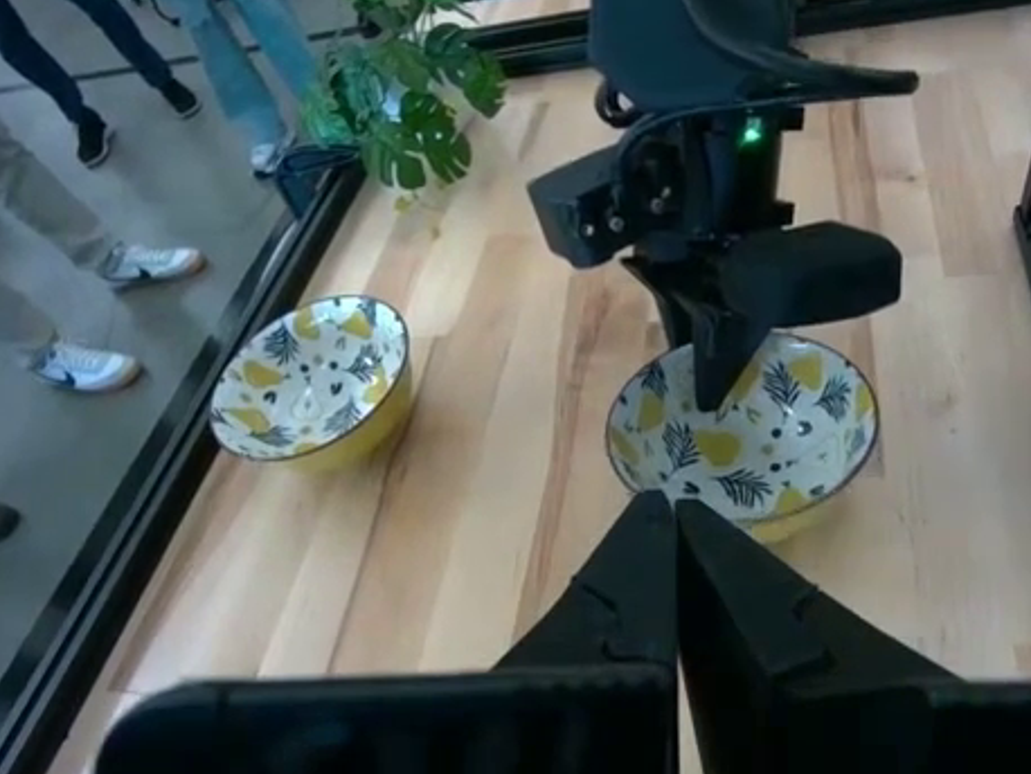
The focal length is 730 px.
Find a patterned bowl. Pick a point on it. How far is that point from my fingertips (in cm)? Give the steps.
Where the fingertips would meet: at (681, 528), depth ≈ 11.0 cm
Patterned bowl: at (748, 435), depth ≈ 37.1 cm
Ahead = object depth - fingertip depth = 37.1 - 11.0 = 26.1 cm
Right of the fingertips ≈ 5.8 cm
Down from the fingertips ≈ -0.1 cm
Straight-line distance = sqrt(ahead^2 + right^2 + down^2) = sqrt(26.1^2 + 5.8^2 + (-0.1)^2) = 26.7 cm
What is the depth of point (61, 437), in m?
1.805
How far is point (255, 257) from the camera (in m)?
2.107
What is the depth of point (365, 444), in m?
0.403
